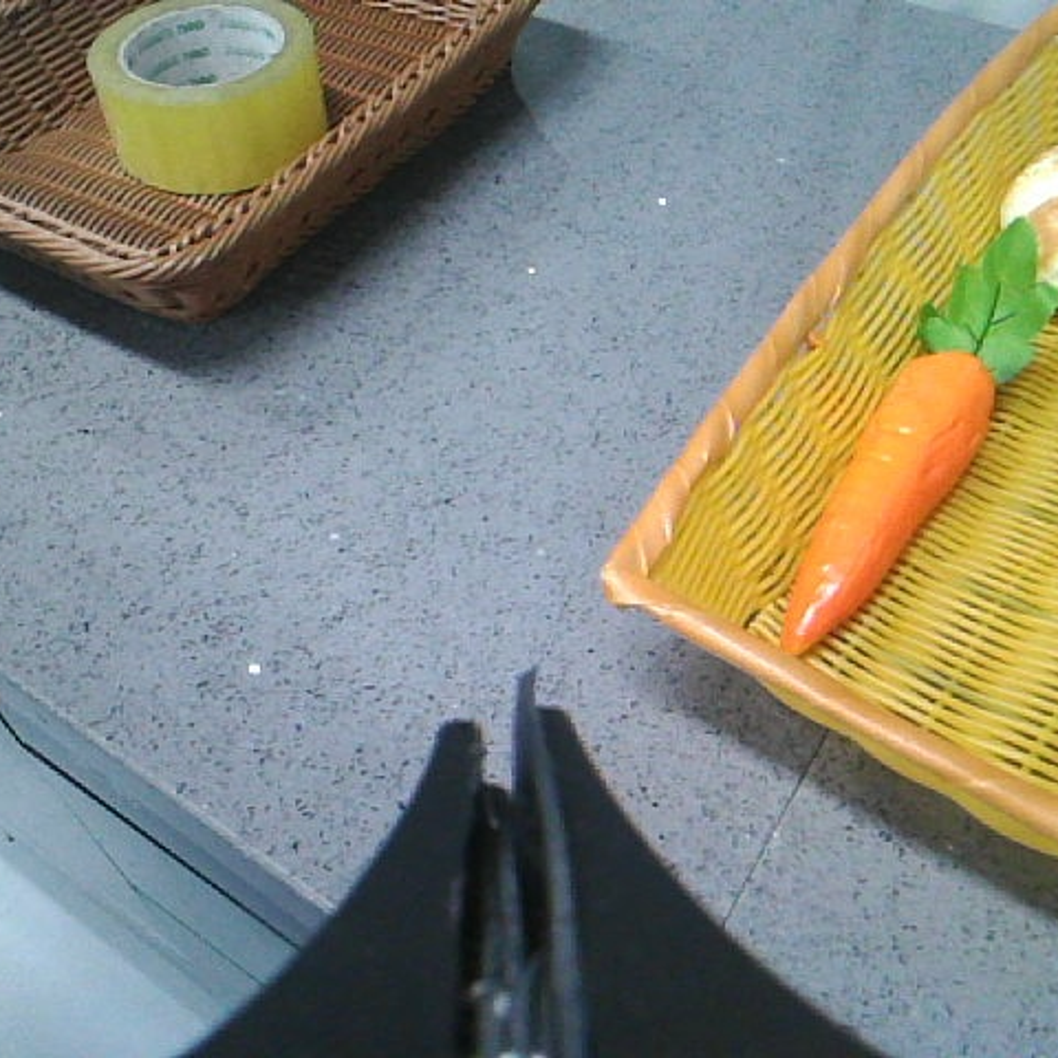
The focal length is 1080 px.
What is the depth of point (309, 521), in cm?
42.4
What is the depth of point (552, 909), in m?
0.08
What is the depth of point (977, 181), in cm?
46.3
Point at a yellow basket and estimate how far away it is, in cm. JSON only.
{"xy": [1019, 666], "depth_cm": 36.2}
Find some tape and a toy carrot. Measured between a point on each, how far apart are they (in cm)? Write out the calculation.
Tape: pixel (197, 133), depth ≈ 51.3 cm
Toy carrot: pixel (918, 446), depth ≈ 38.2 cm
Offset in the image plane ≈ 32.6 cm
Depth offset = 51.3 − 38.2 = 13.1 cm
Distance = √(offset in the image plane² + depth offset²) = √(32.6² + 13.1²) = 35.1 cm
